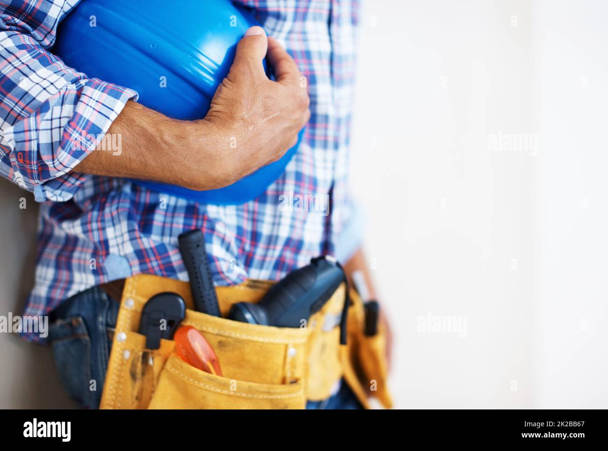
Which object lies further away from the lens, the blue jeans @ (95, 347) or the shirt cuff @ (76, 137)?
the blue jeans

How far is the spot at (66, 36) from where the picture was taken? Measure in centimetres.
59.3 cm

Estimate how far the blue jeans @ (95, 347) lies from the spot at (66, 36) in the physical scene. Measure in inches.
14.2 in

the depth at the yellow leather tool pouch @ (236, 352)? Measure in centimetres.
65.8 cm

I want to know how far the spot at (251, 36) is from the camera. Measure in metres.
0.611 m

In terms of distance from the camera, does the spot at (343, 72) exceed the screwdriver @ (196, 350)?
yep

